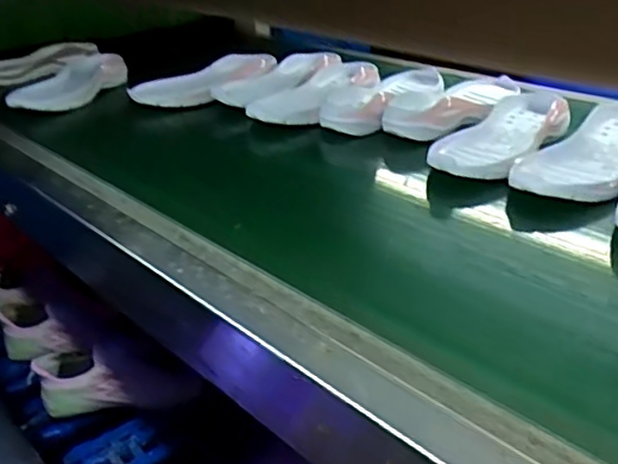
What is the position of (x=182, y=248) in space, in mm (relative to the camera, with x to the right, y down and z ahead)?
(-108, 14, 577)

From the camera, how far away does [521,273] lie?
0.55 m

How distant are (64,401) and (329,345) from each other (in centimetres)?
65.5

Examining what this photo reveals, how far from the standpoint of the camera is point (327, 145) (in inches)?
33.80

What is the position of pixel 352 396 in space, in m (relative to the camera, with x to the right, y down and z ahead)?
(0.026, 0.100, 0.413)

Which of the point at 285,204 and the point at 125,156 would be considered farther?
the point at 125,156

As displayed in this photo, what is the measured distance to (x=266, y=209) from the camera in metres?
0.70

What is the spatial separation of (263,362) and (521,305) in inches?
7.79

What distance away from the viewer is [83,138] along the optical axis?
873mm

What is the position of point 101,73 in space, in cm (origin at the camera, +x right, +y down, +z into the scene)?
(-30.8, -23.6, 101.0)

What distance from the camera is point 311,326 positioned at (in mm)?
479

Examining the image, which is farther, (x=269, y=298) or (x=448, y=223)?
(x=448, y=223)

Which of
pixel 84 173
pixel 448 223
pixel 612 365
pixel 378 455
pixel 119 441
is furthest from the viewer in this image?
pixel 119 441

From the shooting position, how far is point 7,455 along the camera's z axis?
34.19 inches

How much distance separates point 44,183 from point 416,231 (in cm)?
39.1

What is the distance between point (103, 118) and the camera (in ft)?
3.10

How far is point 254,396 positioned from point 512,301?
0.21m

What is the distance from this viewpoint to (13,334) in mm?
1064

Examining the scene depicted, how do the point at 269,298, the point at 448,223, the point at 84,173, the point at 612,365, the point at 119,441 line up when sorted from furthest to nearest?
the point at 119,441, the point at 84,173, the point at 448,223, the point at 269,298, the point at 612,365

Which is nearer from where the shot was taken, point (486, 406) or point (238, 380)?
point (486, 406)

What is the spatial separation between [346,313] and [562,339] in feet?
0.50

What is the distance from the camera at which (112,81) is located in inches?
40.36

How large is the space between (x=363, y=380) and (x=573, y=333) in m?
0.16
